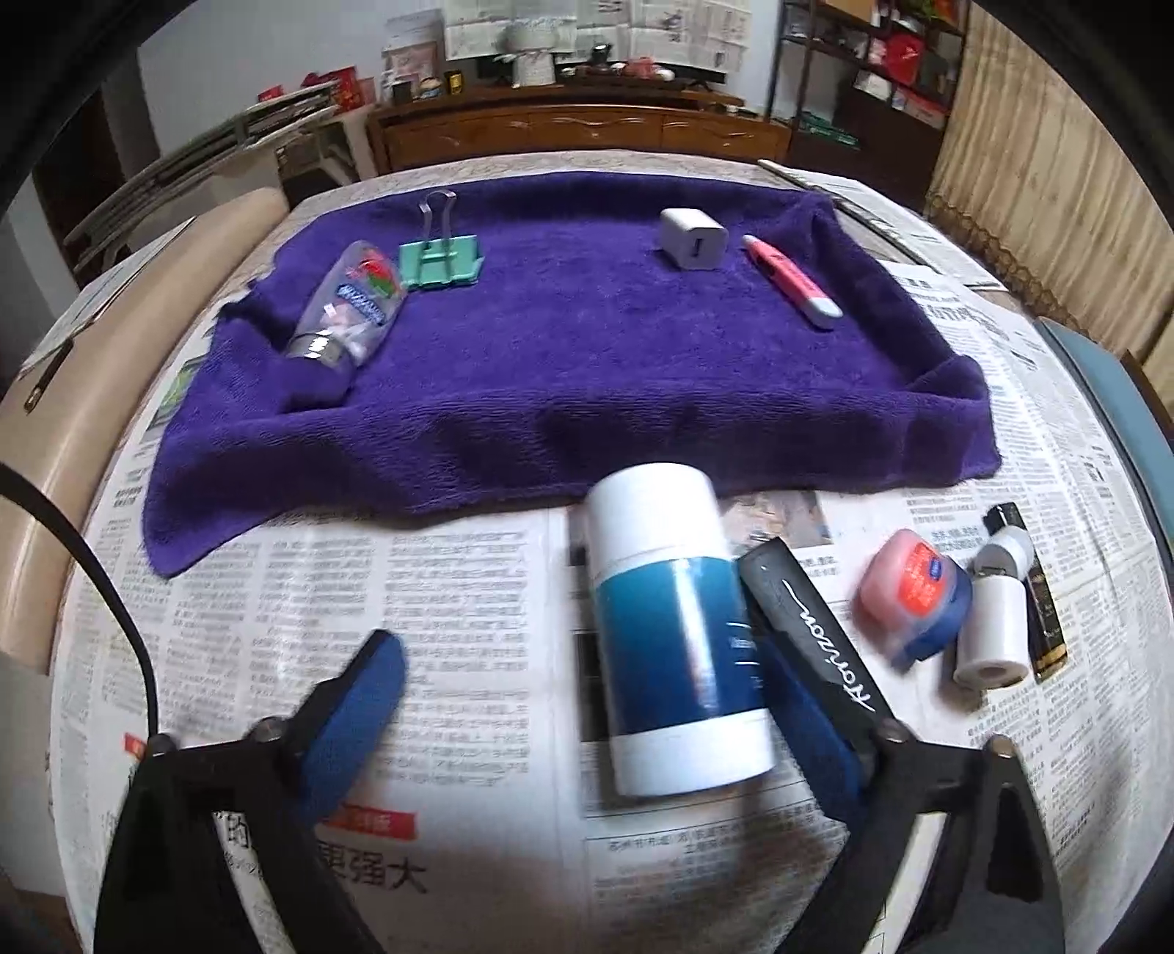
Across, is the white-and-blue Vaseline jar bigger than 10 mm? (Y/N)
Y
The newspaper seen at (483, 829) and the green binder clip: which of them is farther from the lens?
The green binder clip
